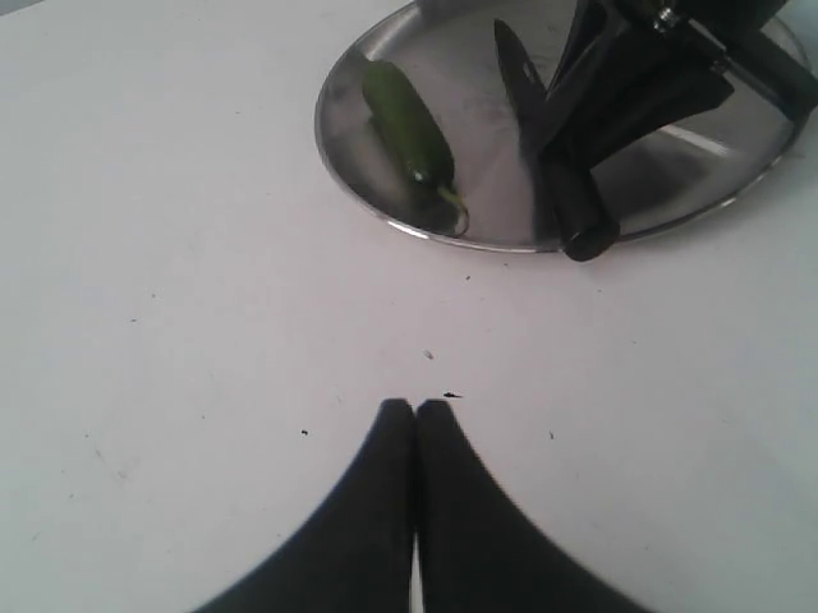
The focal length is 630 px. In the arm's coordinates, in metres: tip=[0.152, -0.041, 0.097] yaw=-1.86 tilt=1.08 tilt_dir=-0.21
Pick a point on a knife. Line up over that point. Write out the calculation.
Knife: at (578, 217)
Where the gripper would land: (465, 600)
Error right in the picture ≈ 0.059 m
Error up in the picture ≈ 0.140 m
Picture right, in the arm's axes = (cos(yaw), sin(yaw)) = (cos(-1.86), sin(-1.86)) = (-0.285, -0.958)
Picture up, in the arm's axes = (-sin(yaw), cos(yaw)) = (0.958, -0.285)
Move = error right × picture right + error up × picture up = 0.059 × (-0.285, -0.958) + 0.140 × (0.958, -0.285) = (0.117, -0.096) m
Target = tip + move = (0.152, -0.041) + (0.117, -0.096) = (0.269, -0.137) m
Length of the move = √(0.117² + (-0.096)²) = 0.151 m
Lined up before the move (within 0.02 m)? 0.151 ≥ 0.02, so no
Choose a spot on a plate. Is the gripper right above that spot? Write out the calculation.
Plate: at (722, 166)
Where the gripper would land: (465, 600)
Error right in the picture ≈ 0.135 m
Error up in the picture ≈ 0.185 m
Picture right, in the arm's axes = (cos(yaw), sin(yaw)) = (cos(-1.86), sin(-1.86)) = (-0.285, -0.958)
Picture up, in the arm's axes = (-sin(yaw), cos(yaw)) = (0.958, -0.285)
Move = error right × picture right + error up × picture up = 0.135 × (-0.285, -0.958) + 0.185 × (0.958, -0.285) = (0.139, -0.182) m
Target = tip + move = (0.152, -0.041) + (0.139, -0.182) = (0.291, -0.223) m
Length of the move = √(0.139² + (-0.182)²) = 0.229 m
Lined up (within 0.02 m)? 0.229 ≥ 0.02, so no
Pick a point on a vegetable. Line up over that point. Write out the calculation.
Vegetable: at (405, 128)
Where the gripper would land: (465, 600)
Error right in the picture ≈ -0.016 m
Error up in the picture ≈ 0.222 m
Picture right, in the arm's axes = (cos(yaw), sin(yaw)) = (cos(-1.86), sin(-1.86)) = (-0.285, -0.958)
Picture up, in the arm's axes = (-sin(yaw), cos(yaw)) = (0.958, -0.285)
Move = error right × picture right + error up × picture up = -0.016 × (-0.285, -0.958) + 0.222 × (0.958, -0.285) = (0.217, -0.048) m
Target = tip + move = (0.152, -0.041) + (0.217, -0.048) = (0.369, -0.089) m
Length of the move = √(0.217² + (-0.048)²) = 0.222 m
Lined up before the move (within 0.02 m)? 0.222 ≥ 0.02, so no
